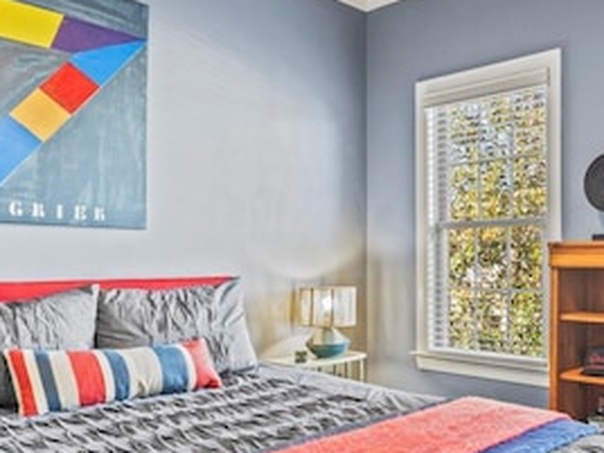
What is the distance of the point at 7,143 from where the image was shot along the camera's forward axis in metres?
3.12

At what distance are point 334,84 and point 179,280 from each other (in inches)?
63.3

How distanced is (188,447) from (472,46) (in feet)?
9.16

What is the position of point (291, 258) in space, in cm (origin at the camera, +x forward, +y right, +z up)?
(399, -3, -19)

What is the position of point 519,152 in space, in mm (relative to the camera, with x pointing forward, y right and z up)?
(3491, 1199, 415)

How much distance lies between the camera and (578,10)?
321 cm

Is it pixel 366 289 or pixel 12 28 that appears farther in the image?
pixel 366 289

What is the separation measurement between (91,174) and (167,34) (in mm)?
827

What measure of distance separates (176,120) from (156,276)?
794 millimetres

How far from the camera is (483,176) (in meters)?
3.69

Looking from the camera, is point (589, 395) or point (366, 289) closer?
point (589, 395)

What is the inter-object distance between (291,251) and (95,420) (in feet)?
6.23

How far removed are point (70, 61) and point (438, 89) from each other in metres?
1.89

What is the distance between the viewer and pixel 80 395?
2441 millimetres

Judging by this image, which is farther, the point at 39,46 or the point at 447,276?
the point at 447,276

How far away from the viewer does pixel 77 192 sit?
328cm

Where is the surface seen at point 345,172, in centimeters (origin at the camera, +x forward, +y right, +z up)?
(429, 31, 34)

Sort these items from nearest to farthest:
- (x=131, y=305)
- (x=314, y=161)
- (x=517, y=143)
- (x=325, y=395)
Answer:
(x=325, y=395) → (x=131, y=305) → (x=517, y=143) → (x=314, y=161)

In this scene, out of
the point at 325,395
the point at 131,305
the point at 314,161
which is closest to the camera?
the point at 325,395

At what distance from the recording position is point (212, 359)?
117 inches

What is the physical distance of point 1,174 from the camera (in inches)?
122

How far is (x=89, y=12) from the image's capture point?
11.0 ft

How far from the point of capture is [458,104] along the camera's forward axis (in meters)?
3.83
